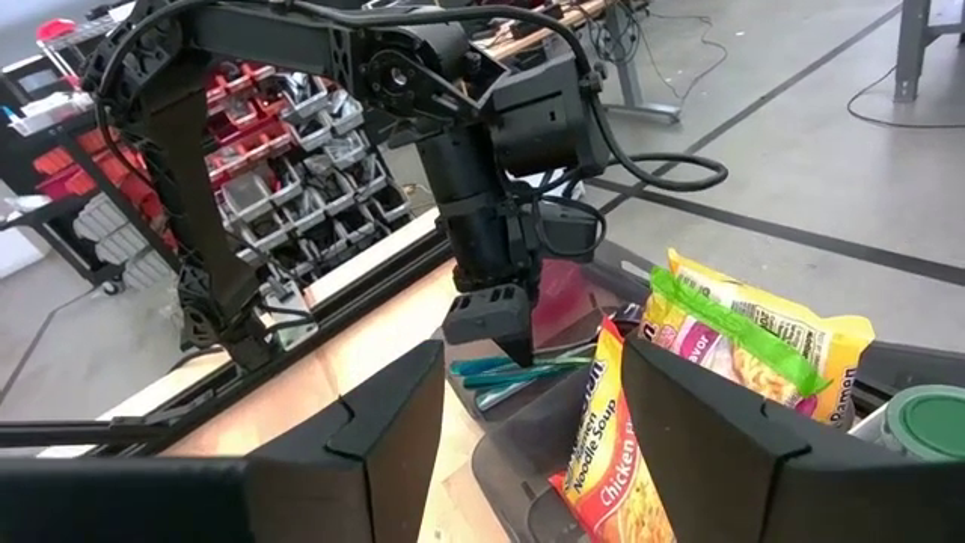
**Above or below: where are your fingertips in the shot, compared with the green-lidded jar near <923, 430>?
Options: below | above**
above

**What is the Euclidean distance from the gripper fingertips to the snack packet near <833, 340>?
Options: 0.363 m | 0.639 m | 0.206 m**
0.206 m

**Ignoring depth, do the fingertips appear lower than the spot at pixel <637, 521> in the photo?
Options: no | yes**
no

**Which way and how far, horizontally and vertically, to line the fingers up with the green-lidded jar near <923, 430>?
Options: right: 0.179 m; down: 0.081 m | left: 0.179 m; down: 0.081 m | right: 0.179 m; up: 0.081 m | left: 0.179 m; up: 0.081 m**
right: 0.179 m; down: 0.081 m

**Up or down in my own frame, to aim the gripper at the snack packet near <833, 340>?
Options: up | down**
down

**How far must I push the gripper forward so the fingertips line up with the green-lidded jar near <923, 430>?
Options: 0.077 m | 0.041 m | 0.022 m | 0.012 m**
0.077 m

